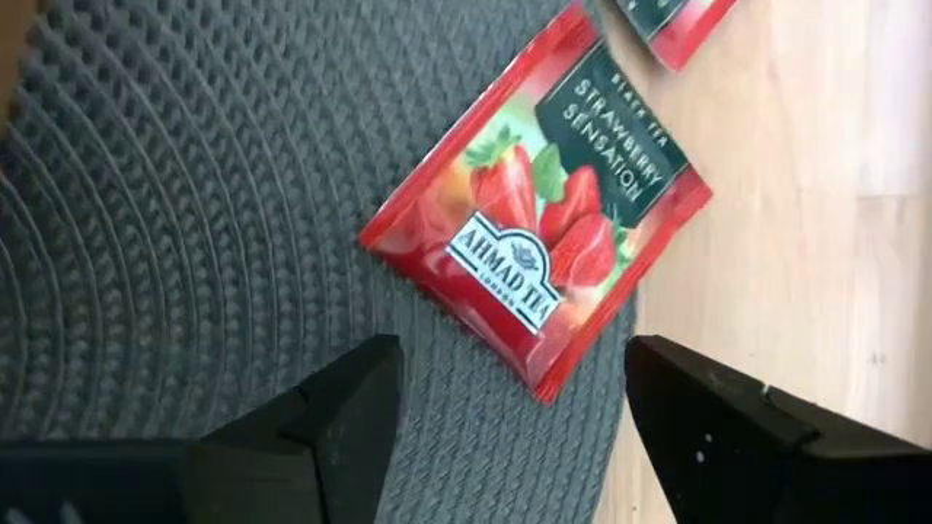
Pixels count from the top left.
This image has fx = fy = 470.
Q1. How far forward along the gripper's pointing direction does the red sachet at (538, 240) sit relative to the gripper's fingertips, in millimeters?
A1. About 10 millimeters.

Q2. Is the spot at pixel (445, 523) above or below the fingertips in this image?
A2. Below.

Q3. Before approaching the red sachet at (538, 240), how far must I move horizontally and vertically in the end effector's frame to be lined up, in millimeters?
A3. 6 millimeters to the right / 22 millimeters up.

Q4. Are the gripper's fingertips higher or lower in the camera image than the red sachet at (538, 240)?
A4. Lower.

